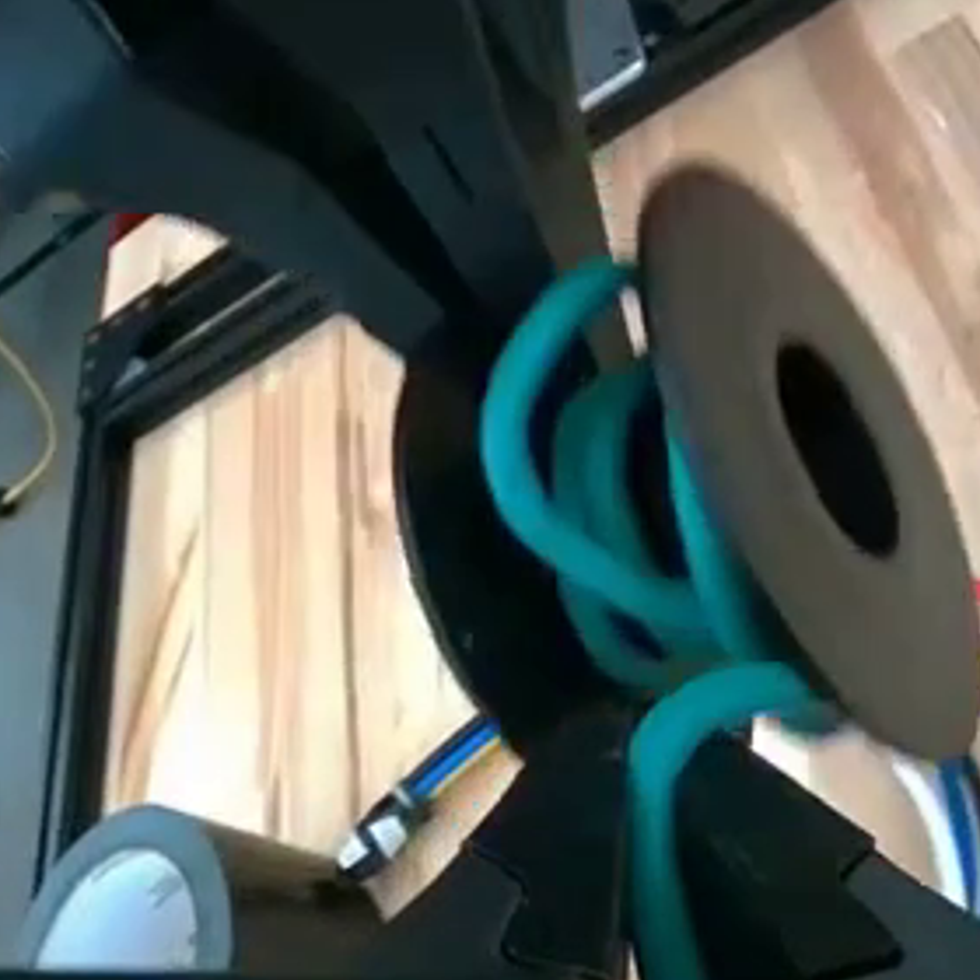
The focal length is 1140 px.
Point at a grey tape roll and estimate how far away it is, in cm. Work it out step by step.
Pixel: (138, 901)
Opposite edges: (44, 887), (363, 893)
Size in the image = √((363 - 44)² + (893 - 887)²) = 319 px
True size ≈ 10.4 cm
Distance from the camera = focal length × true size / size in the image = 1140 × 10.4 / 319 = 37.2 cm
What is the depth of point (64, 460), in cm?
240.0
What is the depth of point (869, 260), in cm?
37.9
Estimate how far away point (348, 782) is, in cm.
42.0
